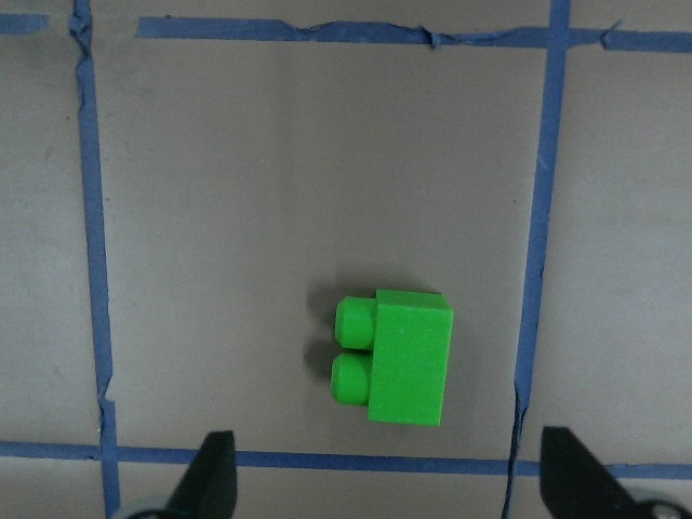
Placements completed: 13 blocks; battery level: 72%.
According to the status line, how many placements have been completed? According to the status line, 13 blocks have been placed.
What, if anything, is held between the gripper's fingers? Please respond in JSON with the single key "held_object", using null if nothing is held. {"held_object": null}
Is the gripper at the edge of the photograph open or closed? The gripper is open.
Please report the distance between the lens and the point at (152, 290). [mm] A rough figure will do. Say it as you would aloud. two hundred eighty millimetres
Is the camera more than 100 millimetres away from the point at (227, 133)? yes
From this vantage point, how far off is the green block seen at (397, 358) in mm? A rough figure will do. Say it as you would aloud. two hundred fifty millimetres
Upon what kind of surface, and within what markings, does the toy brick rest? The toy brick rests on a plain brownish-grey surface, inside a rectangle marked out with blue tape.
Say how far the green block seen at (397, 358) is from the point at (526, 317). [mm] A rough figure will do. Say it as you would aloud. eighty-two millimetres
